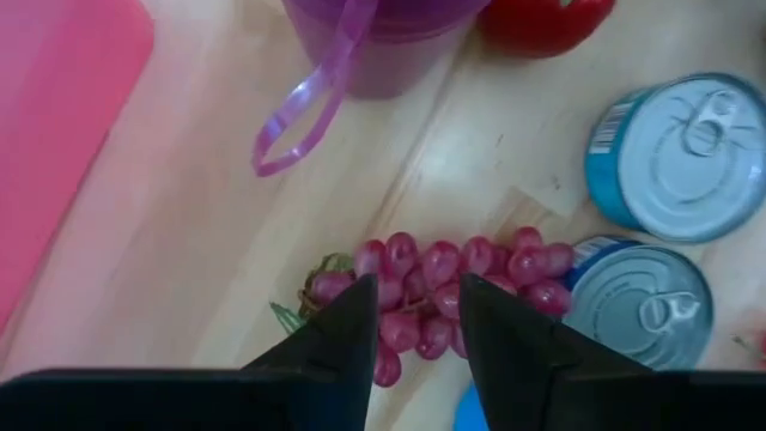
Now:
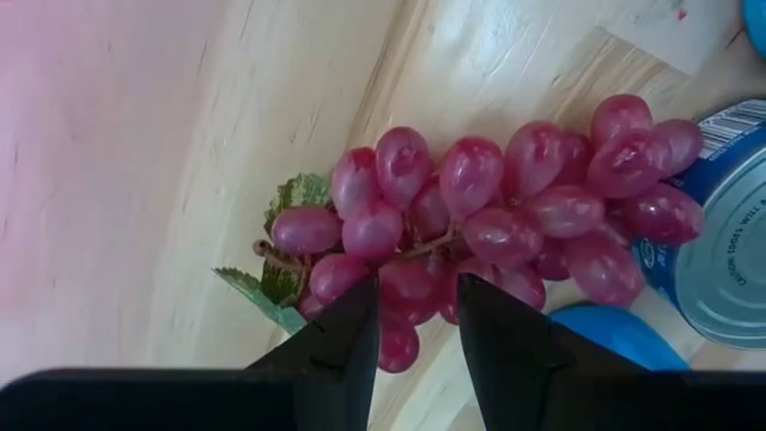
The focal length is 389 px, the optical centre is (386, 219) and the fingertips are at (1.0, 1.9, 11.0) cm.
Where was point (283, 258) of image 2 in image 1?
[314, 302]
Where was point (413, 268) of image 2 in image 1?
[403, 318]
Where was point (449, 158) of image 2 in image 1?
[430, 252]
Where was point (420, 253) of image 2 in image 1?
[407, 310]
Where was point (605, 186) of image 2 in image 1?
[516, 277]
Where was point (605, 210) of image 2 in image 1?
[516, 291]
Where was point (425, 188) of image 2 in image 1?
[414, 269]
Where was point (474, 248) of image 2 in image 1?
[440, 308]
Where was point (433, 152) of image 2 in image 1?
[417, 249]
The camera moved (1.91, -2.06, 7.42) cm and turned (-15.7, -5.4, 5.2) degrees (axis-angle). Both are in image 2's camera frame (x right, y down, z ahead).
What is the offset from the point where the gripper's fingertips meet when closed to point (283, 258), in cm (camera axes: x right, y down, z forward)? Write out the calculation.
Match in image 1: (314, 302)
Lens distortion: small
With the camera's turn undone = (314, 302) rotated by (15.7, 5.4, -5.2) degrees = (355, 198)
Parallax in x = 355 - 283 = 72 px
Pixels from centre = 355 - 386 = -31 px
Depth = (focal length × move right - pixels from centre × move ahead) / parallax = (389 × 1.91 - (-31) × 7.42) / 72 = (742.99 - (-230.02)) / 72 = 973.01 / 72 = 13.5 cm
Right of the camera = (x - centre x) × depth / focal length = (283 - 386) × 13.5 / 389 = -3.6 cm
Down from the camera = (y - centre y) × depth / focal length = (258 - 219) × 13.5 / 389 = 1.4 cm
From the fingertips = (right, down, depth) - fingertips = (-3.6, 1.4, 13.5) - (1.0, 1.9, 11.0) = (-4.6, -0.5, 2.5) cm
Between the fingers? no
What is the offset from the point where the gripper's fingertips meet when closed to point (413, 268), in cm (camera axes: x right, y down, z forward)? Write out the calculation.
Match in image 1: (403, 318)
Lens distortion: small
With the camera's turn undone = (403, 318) rotated by (15.7, 5.4, -5.2) degrees = (443, 206)
Parallax in y = 206 - 268 = -62 px
Pixels from centre = 206 - 219 = -13 px
Depth = (focal length × move down - pixels from centre × move ahead) / parallax = (389 × (-2.06) - (-13) × 7.42) / (-62) = (-801.34 - (-96.46)) / (-62) = -704.88 / (-62) = 11.4 cm
Right of the camera = (x - centre x) × depth / focal length = (413 - 386) × 11.4 / 389 = 0.8 cm
Down from the camera = (y - centre y) × depth / focal length = (268 - 219) × 11.4 / 389 = 1.4 cm
From the fingertips = (right, down, depth) - fingertips = (0.8, 1.4, 11.4) - (1.0, 1.9, 11.0) = (-0.2, -0.5, 0.4) cm
Between the fingers? maybe
